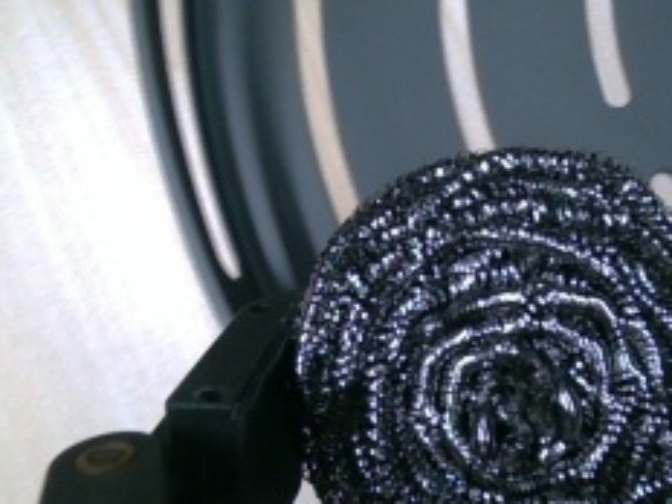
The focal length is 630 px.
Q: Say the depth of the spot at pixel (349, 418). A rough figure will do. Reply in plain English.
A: It's about 0.07m away.
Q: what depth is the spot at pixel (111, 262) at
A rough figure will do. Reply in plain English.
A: Roughly 0.18m from the viewpoint.
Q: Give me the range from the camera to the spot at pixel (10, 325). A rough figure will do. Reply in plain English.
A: Estimated at 0.19m.
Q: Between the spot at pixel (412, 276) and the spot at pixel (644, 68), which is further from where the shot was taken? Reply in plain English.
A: Looks like the spot at pixel (644, 68).
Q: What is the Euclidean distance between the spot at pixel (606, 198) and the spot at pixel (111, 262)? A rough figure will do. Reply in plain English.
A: About 0.15m.
